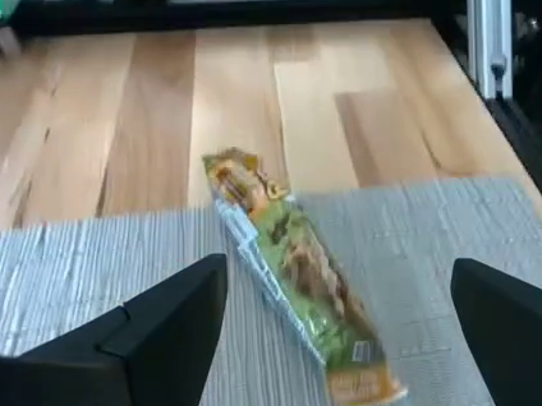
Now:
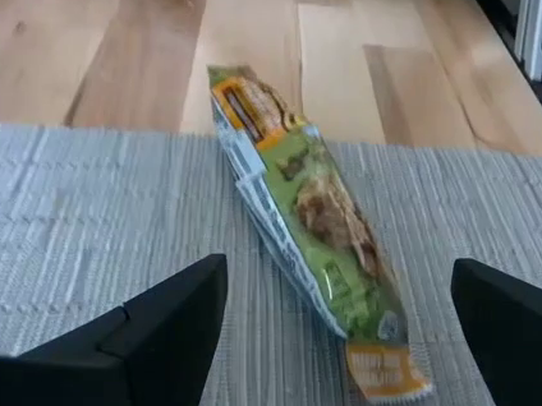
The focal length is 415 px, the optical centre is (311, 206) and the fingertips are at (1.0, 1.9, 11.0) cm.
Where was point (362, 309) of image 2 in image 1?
[336, 343]
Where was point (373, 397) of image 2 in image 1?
out of view
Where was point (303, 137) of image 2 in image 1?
[284, 205]
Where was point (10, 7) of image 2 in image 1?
[37, 115]
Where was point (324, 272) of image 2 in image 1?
[308, 318]
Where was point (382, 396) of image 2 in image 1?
[361, 405]
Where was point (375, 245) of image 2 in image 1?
[346, 289]
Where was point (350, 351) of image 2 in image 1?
[330, 376]
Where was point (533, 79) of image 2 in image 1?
[488, 98]
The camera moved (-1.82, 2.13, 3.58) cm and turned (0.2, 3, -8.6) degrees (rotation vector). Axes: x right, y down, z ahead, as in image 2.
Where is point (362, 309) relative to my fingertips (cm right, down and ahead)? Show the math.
Same point in image 1: (336, 343)
Lens distortion: small
Without the rotation = (336, 343) rotated by (-0.2, -3, 8.6) degrees = (293, 345)
Shift in x = 293 − 362 = -69 px
Pixels from centre = 293 − 311 = -18 px
Depth = (focal length × move right − pixels from centre × move ahead) / shift = (415 × (-1.82) − (-18) × 3.58) / (-69) = (-755.3 − (-64.44)) / (-69) = -690.86 / (-69) = 10.0 cm
Right of the camera = (x − centre x) × depth / focal length = (362 − 311) × 10.0 / 415 = 1.2 cm
Down from the camera = (y − centre y) × depth / focal length = (309 − 206) × 10.0 / 415 = 2.5 cm
Offset = (right, down, depth) − fingertips = (1.2, 2.5, 10.0) − (1.0, 1.9, 11.0) = (0.2, 0.6, -1.0) cm
Between the fingers? yes
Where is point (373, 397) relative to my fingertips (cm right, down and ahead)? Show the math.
Same point in image 1: out of view, so can't triangulate
Depth by eye ≈ 10.6 cm
Right of the camera = (x − centre x) × depth / focal length = (373 − 311) × 10.6 / 415 = 1.6 cm
Down from the camera = (y − centre y) × depth / focal length = (397 − 206) × 10.6 / 415 = 4.9 cm
Offset = (right, down, depth) − fingertips = (1.6, 4.9, 10.6) − (1.0, 1.9, 11.0) = (0.6, 3.0, -0.4) cm
Between the fingers? no
